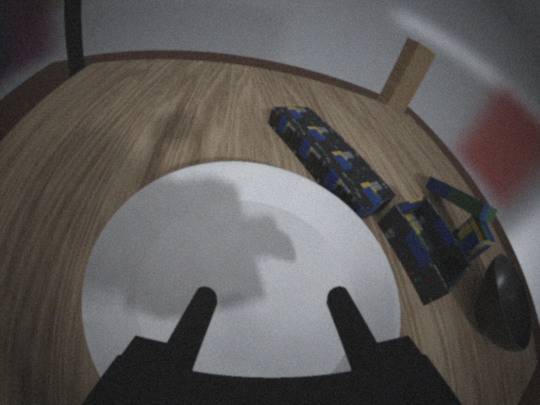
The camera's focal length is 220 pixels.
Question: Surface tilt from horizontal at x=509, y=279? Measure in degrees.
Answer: Approximately 65 degrees.

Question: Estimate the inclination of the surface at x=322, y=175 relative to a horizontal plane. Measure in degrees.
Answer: Approximately 90 degrees.

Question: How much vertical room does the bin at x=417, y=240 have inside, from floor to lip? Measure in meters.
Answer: Approximately 0.03 meters.

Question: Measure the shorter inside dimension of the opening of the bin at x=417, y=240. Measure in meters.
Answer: Approximately 0.07 meters.

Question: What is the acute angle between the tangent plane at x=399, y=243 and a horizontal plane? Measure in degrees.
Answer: Approximately 90 degrees.

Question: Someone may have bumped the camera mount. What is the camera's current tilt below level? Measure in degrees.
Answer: Approximately 48 degrees.

